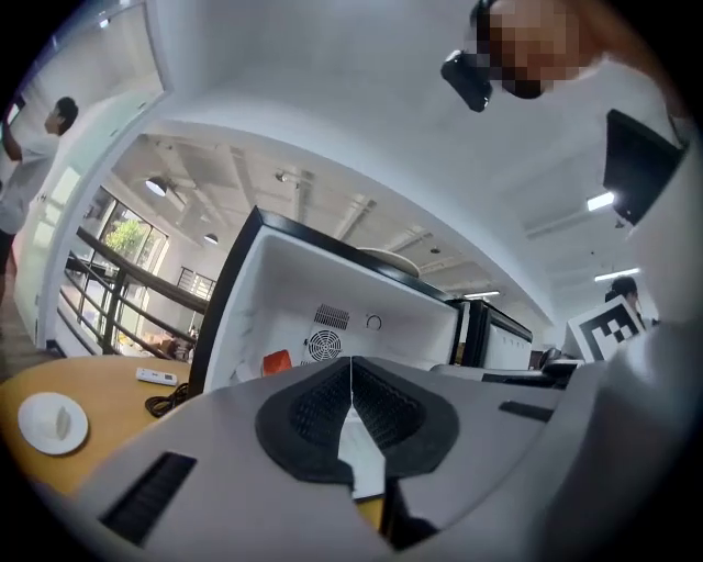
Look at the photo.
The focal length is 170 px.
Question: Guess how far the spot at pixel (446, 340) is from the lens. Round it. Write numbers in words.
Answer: eleven inches

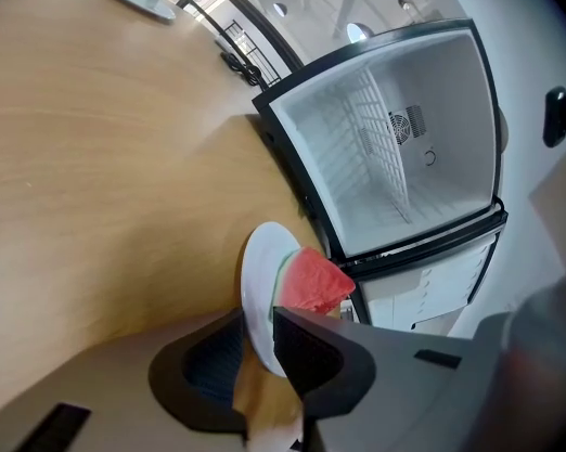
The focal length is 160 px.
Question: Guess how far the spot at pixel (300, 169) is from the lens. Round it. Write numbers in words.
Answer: twelve inches

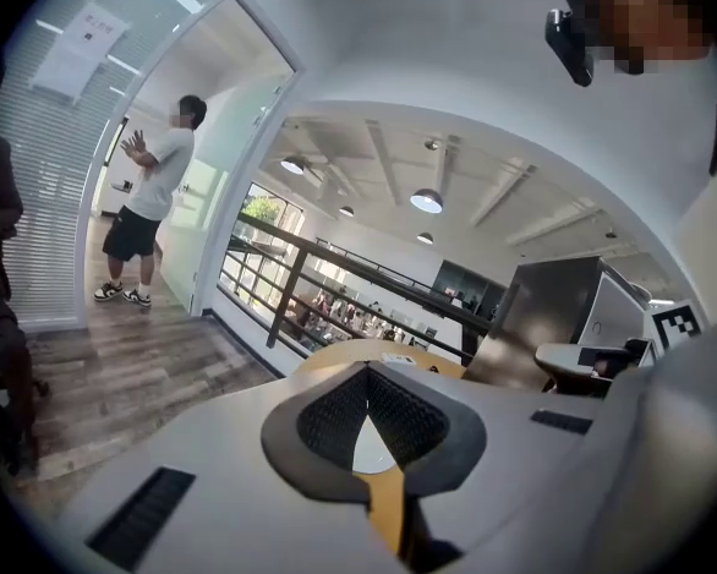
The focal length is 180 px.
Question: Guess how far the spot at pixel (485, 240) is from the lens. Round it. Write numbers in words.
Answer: one hundred seventy-nine inches

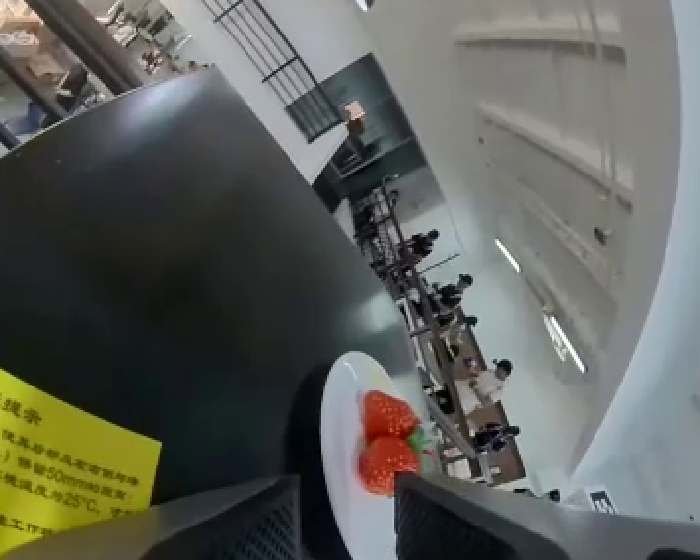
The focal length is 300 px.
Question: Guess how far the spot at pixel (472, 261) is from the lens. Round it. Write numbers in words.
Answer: two hundred nine inches

